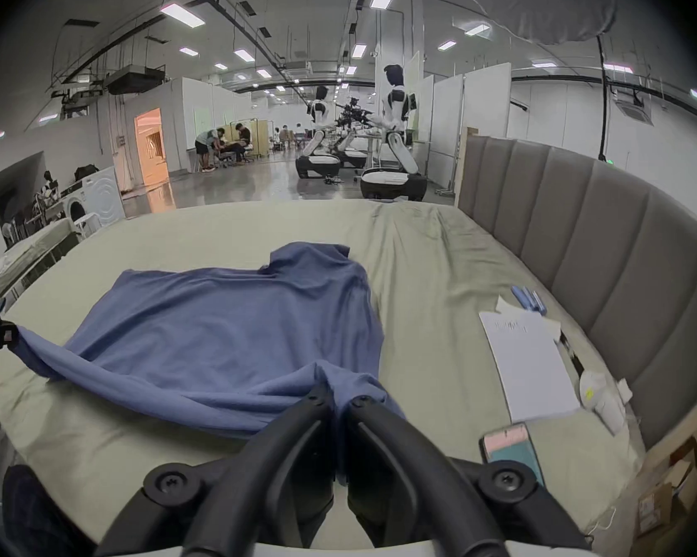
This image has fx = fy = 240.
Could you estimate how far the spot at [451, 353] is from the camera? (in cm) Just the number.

33.0

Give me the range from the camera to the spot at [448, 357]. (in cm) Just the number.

32.5

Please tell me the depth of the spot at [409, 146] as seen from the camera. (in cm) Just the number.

234.0

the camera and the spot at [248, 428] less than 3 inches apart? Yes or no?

no

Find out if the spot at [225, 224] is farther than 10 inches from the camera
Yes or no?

yes

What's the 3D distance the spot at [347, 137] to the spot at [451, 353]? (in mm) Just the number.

5180

